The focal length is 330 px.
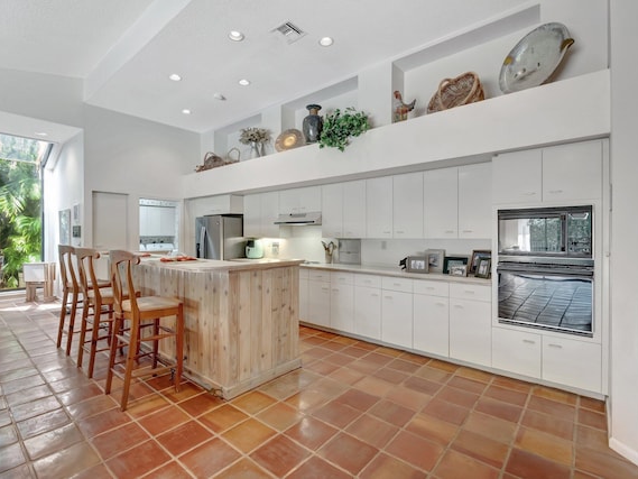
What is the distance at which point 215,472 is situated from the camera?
1729mm

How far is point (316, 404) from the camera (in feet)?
8.11

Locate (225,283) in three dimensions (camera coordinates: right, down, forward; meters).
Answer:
(-0.72, 0.34, 2.50)

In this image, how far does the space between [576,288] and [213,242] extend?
15.6 ft

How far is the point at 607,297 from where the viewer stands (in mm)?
2569

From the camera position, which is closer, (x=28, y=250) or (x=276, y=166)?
(x=276, y=166)

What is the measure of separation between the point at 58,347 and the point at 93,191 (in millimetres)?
2580

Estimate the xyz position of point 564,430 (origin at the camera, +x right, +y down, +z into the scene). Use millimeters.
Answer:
(1609, 1255, 2243)

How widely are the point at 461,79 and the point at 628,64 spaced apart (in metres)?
1.50

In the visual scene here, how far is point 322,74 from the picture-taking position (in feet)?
13.5

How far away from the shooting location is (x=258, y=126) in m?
5.70

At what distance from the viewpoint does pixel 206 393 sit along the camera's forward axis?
2.58 m

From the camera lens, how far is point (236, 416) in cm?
227

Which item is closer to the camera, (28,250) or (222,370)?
(222,370)

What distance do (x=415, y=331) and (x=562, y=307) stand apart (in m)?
1.28

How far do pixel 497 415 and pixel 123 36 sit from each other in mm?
5348

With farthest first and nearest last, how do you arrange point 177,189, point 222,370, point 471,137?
point 177,189 → point 471,137 → point 222,370

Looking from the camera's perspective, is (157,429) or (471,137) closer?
(157,429)

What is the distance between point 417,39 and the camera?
3.43 metres

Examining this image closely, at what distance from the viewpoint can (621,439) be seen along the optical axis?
2017 millimetres

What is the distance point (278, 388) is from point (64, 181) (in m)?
5.83

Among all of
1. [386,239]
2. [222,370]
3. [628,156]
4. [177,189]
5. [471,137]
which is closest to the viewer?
[628,156]

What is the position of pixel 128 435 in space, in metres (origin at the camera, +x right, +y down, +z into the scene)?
(-1.20, 1.23, 2.01)
